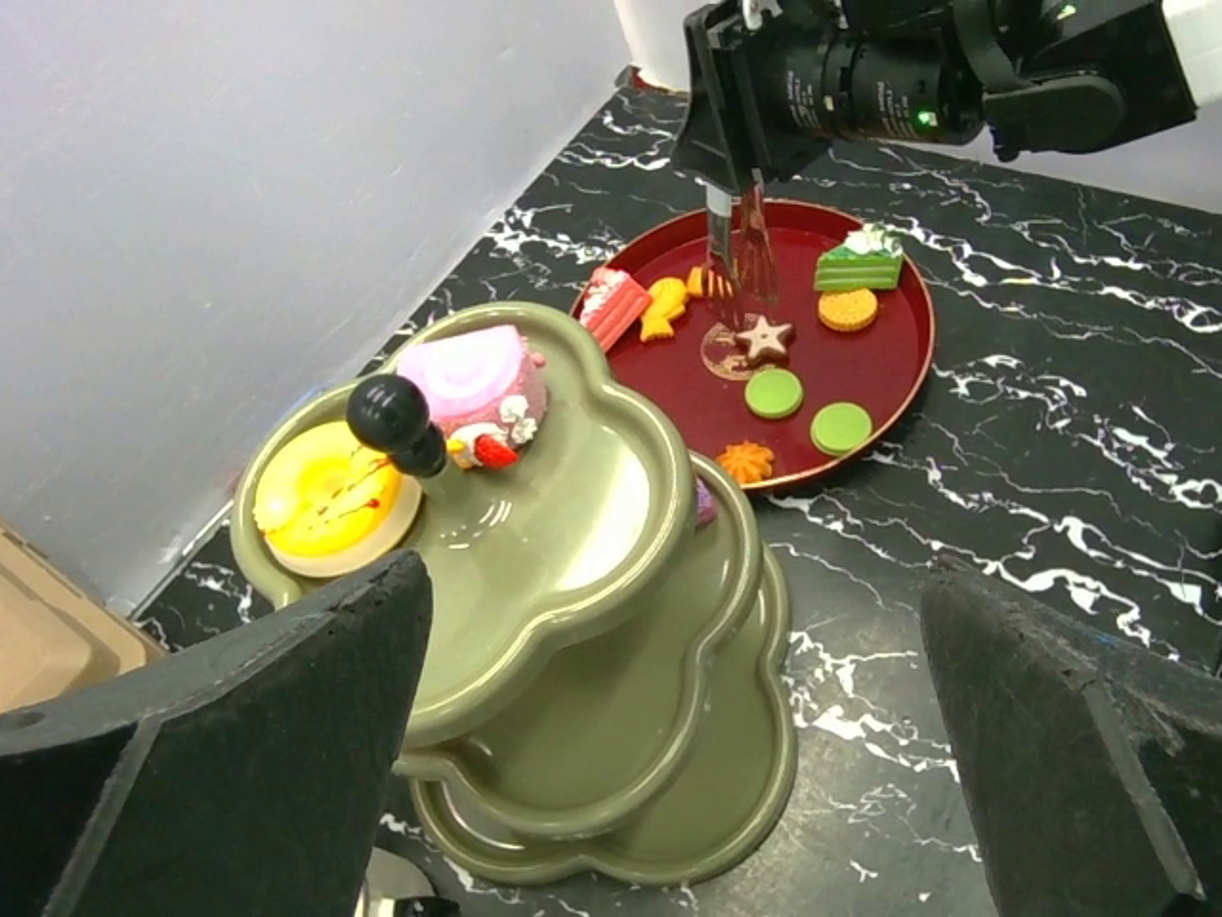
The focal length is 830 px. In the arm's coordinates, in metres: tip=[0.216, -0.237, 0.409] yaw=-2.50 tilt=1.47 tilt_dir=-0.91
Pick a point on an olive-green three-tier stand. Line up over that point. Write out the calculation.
Olive-green three-tier stand: at (602, 740)
Where the gripper would land: (786, 873)
Gap right in the picture: about -0.079 m
Gap up in the picture: about 0.044 m
Picture right, in the arm's axes = (cos(yaw), sin(yaw)) = (cos(-2.50), sin(-2.50)) = (-0.801, -0.598)
Picture up, in the arm's axes = (-sin(yaw), cos(yaw)) = (0.598, -0.801)
Move = gap right * picture right + gap up * picture up = -0.079 * (-0.801, -0.598) + 0.044 * (0.598, -0.801) = (0.090, 0.012) m
New position = tip + move = (0.216, -0.237) + (0.090, 0.012) = (0.306, -0.225) m
Distance to move = sqrt(0.090^2 + 0.012^2) = 0.091 m
Lined up to begin with (within 0.02 m)? 0.091 >= 0.02, so no
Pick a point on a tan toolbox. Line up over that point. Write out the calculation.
Tan toolbox: at (6, 640)
Where the gripper would land: (786, 873)
Gap right in the picture: about -0.359 m
Gap up in the picture: about 0.080 m
Picture right, in the arm's axes = (cos(yaw), sin(yaw)) = (cos(-2.50), sin(-2.50)) = (-0.801, -0.598)
Picture up, in the arm's axes = (-sin(yaw), cos(yaw)) = (0.598, -0.801)
Move = gap right * picture right + gap up * picture up = -0.359 * (-0.801, -0.598) + 0.080 * (0.598, -0.801) = (0.335, 0.151) m
New position = tip + move = (0.216, -0.237) + (0.335, 0.151) = (0.551, -0.086) m
Distance to move = sqrt(0.335^2 + 0.151^2) = 0.367 m
Lined up to begin with (within 0.02 m)? 0.367 >= 0.02, so no
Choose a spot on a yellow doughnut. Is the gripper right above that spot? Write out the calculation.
Yellow doughnut: at (338, 501)
Where the gripper would land: (786, 873)
Gap right in the picture: about -0.157 m
Gap up in the picture: about 0.102 m
Picture right, in the arm's axes = (cos(yaw), sin(yaw)) = (cos(-2.50), sin(-2.50)) = (-0.801, -0.598)
Picture up, in the arm's axes = (-sin(yaw), cos(yaw)) = (0.598, -0.801)
Move = gap right * picture right + gap up * picture up = -0.157 * (-0.801, -0.598) + 0.102 * (0.598, -0.801) = (0.187, 0.012) m
New position = tip + move = (0.216, -0.237) + (0.187, 0.012) = (0.403, -0.225) m
Distance to move = sqrt(0.187^2 + 0.012^2) = 0.187 m
Lined up (within 0.02 m)? 0.187 >= 0.02, so no
